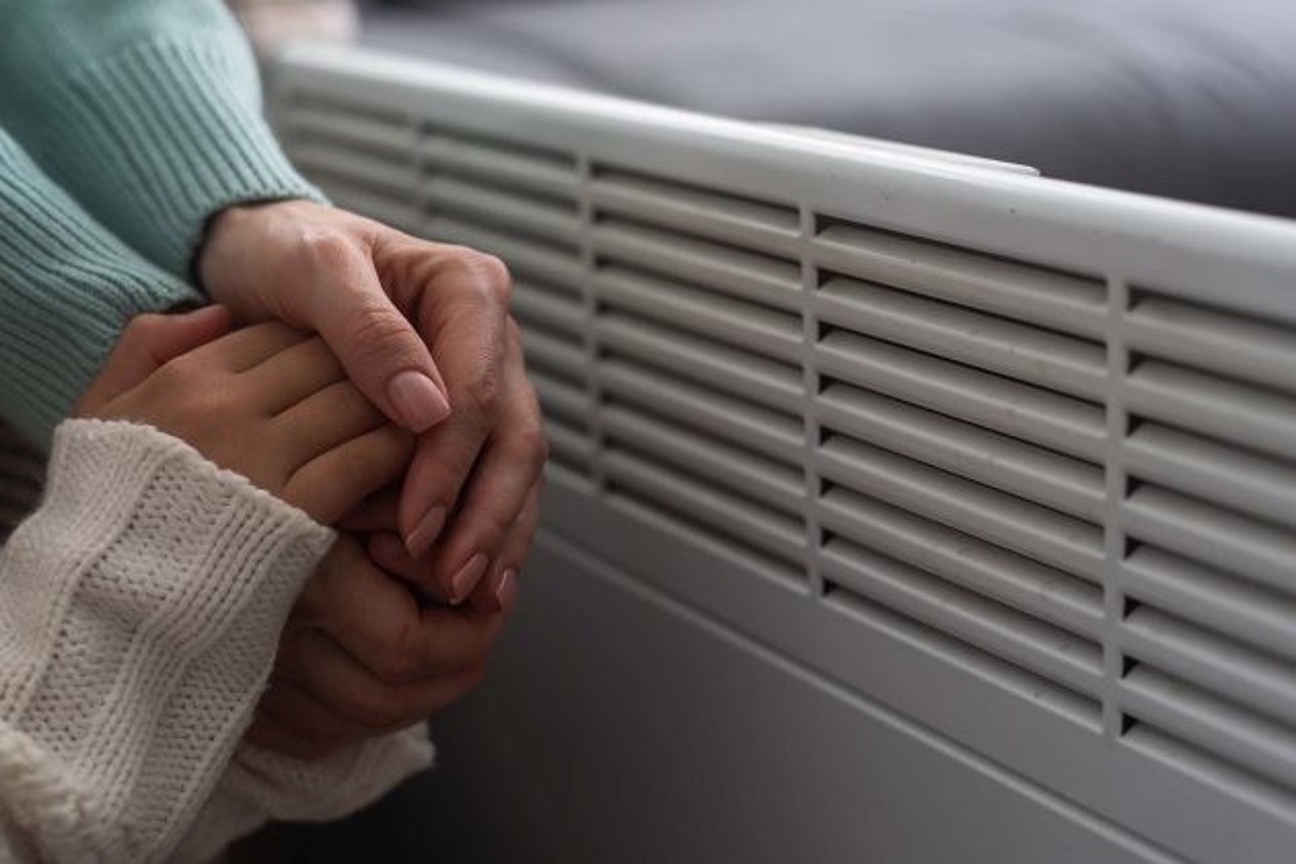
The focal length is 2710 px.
Operator: Which lies at the greater depth: the spot at (60, 38) or the spot at (354, 321)?
Robot: the spot at (60, 38)
Operator: Pick the nearer of the horizontal slat at (965, 278) and the spot at (552, 628).
Robot: the horizontal slat at (965, 278)
Operator: Please report the distance between the lens and the spot at (128, 420).
Robot: 86.5 cm
Operator: Roughly how far is the horizontal slat at (965, 278) from the spot at (60, 38) in the actual scene?
Robot: 38.0 cm
Operator: In three-dimensional space, how far apart are the spot at (128, 420) and the spot at (552, 628)?
Robot: 24.8 cm
